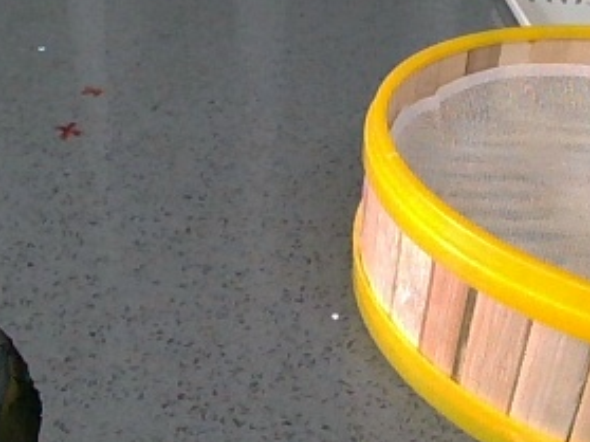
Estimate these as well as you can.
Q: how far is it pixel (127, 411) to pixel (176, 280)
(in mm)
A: 69
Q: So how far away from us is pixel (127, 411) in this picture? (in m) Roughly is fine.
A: 0.26
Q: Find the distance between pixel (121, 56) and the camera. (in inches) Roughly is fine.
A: 20
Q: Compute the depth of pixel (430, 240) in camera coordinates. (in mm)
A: 242
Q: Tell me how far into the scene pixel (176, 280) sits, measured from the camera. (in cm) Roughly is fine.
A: 32
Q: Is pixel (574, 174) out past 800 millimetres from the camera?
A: no
